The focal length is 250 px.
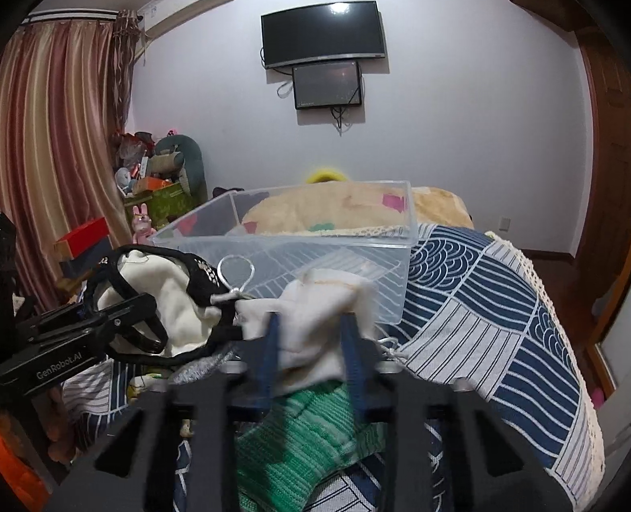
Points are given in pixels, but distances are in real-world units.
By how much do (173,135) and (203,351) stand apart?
6.436 ft

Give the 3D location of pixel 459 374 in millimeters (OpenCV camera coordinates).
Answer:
(94, 77, 129)

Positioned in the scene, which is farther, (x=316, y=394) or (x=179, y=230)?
(x=179, y=230)

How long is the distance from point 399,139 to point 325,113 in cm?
47.5

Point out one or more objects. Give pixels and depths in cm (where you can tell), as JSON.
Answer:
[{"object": "cream white knitted hat", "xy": [323, 311], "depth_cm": 11.5}, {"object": "TV", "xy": [323, 33]}]

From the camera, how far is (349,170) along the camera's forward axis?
1.50 metres

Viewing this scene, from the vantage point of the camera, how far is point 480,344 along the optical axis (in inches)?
5.58

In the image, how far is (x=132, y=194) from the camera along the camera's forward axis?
1.32 meters

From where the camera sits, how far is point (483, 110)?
1089mm

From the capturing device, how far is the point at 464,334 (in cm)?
15.4

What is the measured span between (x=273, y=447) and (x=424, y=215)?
28.82 inches

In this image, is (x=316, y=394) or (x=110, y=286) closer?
(x=316, y=394)

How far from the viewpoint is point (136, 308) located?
0.446ft

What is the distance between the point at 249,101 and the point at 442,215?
1400mm

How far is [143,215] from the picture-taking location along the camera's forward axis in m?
0.92

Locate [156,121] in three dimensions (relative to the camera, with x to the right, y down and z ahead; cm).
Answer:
(-130.2, -113.1, 152.1)

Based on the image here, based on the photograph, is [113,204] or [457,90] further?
[113,204]

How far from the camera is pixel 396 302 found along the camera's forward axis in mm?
168
